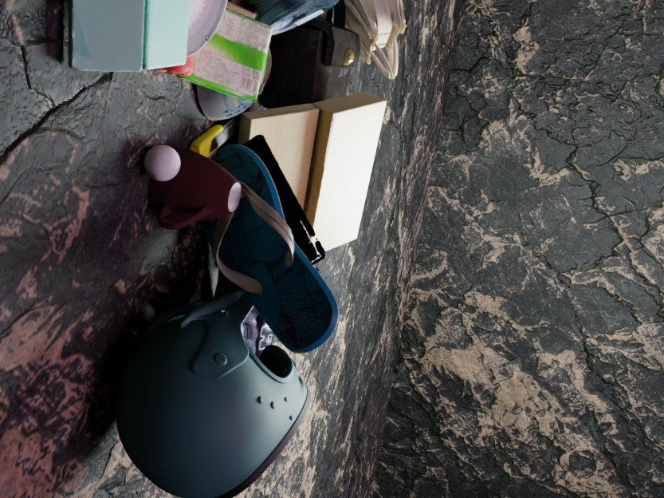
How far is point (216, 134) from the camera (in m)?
0.966
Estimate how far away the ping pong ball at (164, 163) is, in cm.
81.2
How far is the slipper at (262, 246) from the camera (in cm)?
87.7
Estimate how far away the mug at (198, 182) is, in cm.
85.4
